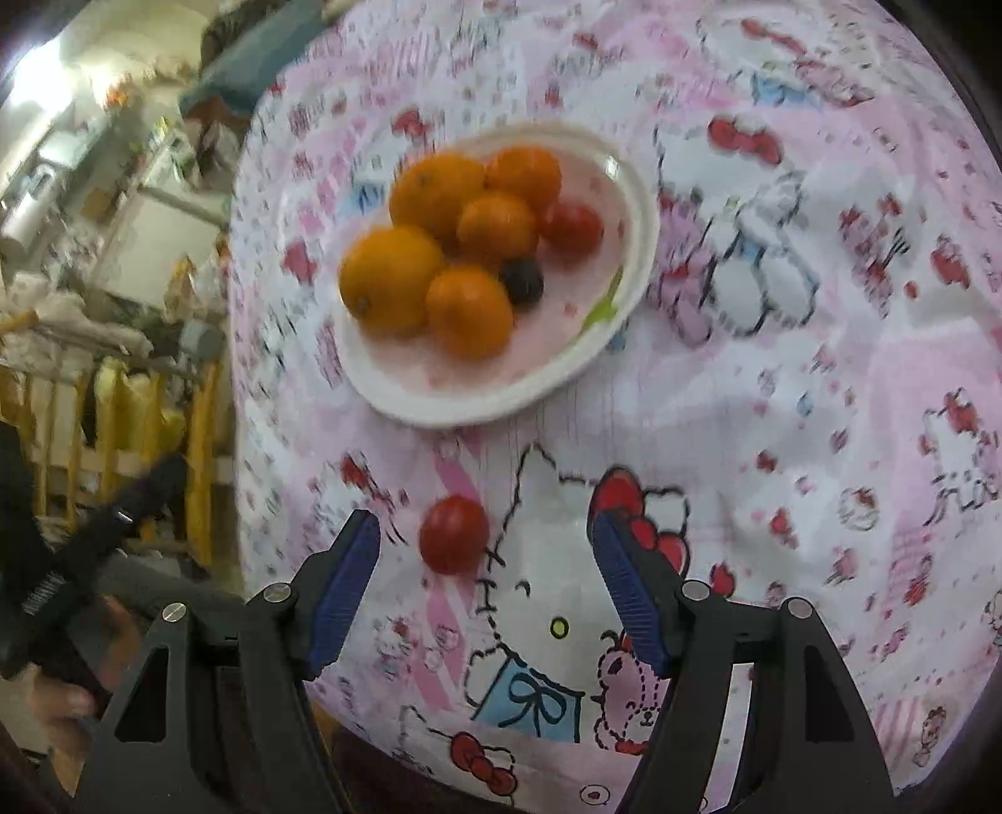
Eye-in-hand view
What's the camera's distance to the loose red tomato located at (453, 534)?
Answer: Looks like 16.8 centimeters.
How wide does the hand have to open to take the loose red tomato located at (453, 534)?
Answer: Around 3.2 centimeters across.
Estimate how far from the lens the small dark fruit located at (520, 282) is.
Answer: It's about 18.0 centimeters away.
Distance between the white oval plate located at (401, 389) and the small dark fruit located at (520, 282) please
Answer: Somewhere around 8.2 centimeters.
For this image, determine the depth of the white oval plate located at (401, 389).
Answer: About 19.9 centimeters from the camera.
